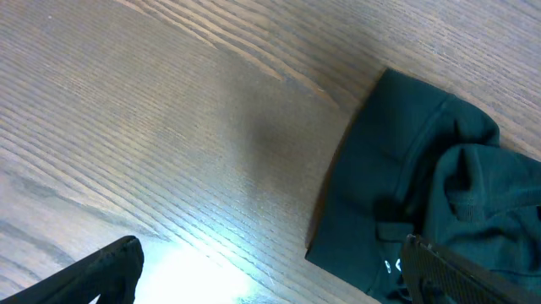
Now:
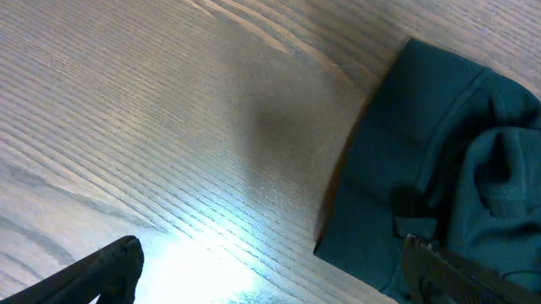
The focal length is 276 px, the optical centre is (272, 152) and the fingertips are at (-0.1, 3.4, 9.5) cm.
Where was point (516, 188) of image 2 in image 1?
[477, 195]
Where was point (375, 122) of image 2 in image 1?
[358, 140]
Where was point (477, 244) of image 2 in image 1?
[449, 245]
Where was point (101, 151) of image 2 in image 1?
[111, 165]
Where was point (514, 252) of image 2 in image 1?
[481, 253]
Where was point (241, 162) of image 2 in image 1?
[238, 176]
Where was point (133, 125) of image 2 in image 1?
[141, 142]
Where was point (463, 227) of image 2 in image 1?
[436, 230]
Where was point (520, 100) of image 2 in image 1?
[480, 121]
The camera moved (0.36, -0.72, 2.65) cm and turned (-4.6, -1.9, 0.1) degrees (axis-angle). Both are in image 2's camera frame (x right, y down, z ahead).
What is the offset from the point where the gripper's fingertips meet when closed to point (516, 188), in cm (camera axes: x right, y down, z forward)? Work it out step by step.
Same point in image 1: (477, 195)
Lens distortion: small
With the camera's turn undone = (477, 195) rotated by (4.6, 1.9, -0.1) degrees = (490, 173)
Disparity in x = 490 - 516 = -26 px
Pixels from centre = 490 - 272 = 218 px
Depth = (focal length * move right - pixels from centre * move ahead) / disparity = (276 * 0.36 - 218 * 2.65) / (-26) = (99.36 - 577.7) / (-26) = -478.34 / (-26) = 18.4 cm
Right of the camera ≈ 16.5 cm
Down from the camera ≈ 2.5 cm
Offset = (right, down, depth) - fingertips = (16.5, 2.5, 18.4) - (-0.1, 3.4, 9.5) = (16.6, -0.9, 8.9) cm
Would the fingertips close on that exact spot? no
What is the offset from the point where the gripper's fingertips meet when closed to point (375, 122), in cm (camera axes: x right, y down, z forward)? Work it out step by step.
Same point in image 1: (358, 140)
Lens distortion: small
With the camera's turn undone = (358, 140) rotated by (4.6, 1.9, -0.1) degrees = (369, 117)
Disparity in x = 369 - 375 = -6 px, too small to triangulate
Depth by eye ≈ 23.2 cm
Right of the camera = (x - centre x) * depth / focal length = (375 - 272) * 23.2 / 276 = 8.7 cm
Down from the camera = (y - centre y) * depth / focal length = (122 - 152) * 23.2 / 276 = -2.5 cm
Offset = (right, down, depth) - fingertips = (8.7, -2.5, 23.2) - (-0.1, 3.4, 9.5) = (8.8, -5.9, 13.7) cm
Would the fingertips close on that exact spot? no
